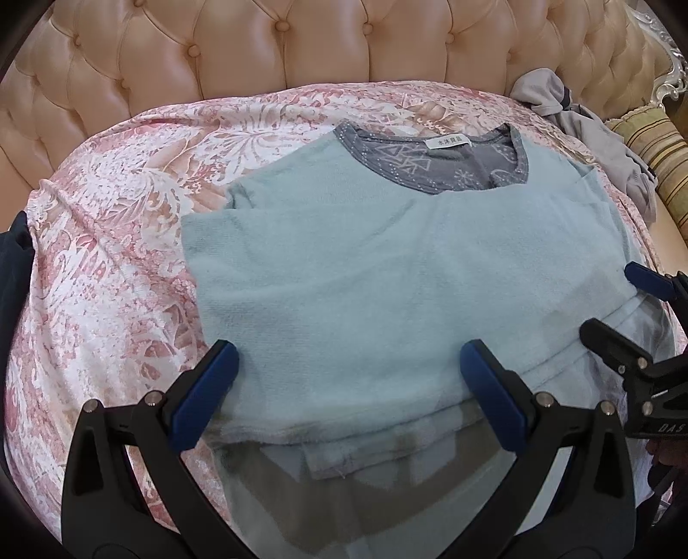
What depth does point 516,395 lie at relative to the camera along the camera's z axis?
0.213ft

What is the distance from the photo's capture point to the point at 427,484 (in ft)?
0.298

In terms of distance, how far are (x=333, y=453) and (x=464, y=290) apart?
9.9cm

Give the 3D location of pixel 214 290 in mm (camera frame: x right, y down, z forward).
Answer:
(-67, 8, 126)

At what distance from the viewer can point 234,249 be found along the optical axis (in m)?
0.141

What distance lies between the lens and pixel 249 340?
113mm

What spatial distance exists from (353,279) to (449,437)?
0.297 feet

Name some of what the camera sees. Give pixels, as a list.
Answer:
- striped pillow (658, 159)
- pink floral bedspread (107, 266)

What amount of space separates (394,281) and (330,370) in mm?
52

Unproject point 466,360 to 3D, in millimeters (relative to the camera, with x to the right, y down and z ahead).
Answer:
(52, 37, 101)

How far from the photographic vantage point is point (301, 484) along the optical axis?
3.55 inches

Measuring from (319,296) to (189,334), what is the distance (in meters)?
0.083

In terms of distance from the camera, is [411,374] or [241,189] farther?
[241,189]

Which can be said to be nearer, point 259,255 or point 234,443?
point 234,443

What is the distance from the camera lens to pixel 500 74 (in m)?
0.351

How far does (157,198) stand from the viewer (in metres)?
0.188

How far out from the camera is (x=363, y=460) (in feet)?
0.315
